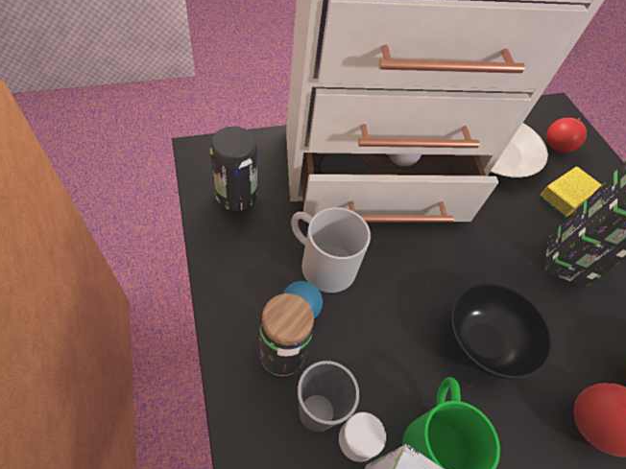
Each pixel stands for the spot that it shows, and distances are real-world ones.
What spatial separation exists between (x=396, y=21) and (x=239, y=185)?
1.013ft

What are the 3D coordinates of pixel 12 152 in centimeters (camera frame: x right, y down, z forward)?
(-43.7, -11.9, 61.1)

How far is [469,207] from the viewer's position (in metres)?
0.697

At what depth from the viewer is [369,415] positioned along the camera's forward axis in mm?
515

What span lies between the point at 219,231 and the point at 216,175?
0.090m

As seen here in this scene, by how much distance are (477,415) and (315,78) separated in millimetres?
432

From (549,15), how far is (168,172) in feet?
4.303

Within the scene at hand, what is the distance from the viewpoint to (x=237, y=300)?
0.622 meters

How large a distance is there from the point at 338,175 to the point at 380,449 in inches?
13.82

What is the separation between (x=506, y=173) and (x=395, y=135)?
30.3 cm

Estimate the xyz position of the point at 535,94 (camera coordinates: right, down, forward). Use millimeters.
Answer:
(285, -180, 584)

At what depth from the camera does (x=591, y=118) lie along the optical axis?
1.952 meters

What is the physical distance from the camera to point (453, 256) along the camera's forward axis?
70.6 cm

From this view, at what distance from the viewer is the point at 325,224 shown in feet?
2.093

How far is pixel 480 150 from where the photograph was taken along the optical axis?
0.647m

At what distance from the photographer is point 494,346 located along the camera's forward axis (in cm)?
62.4

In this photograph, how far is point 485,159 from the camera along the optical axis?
698 mm

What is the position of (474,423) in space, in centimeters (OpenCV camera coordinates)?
(18.3, 21.5, 50.8)
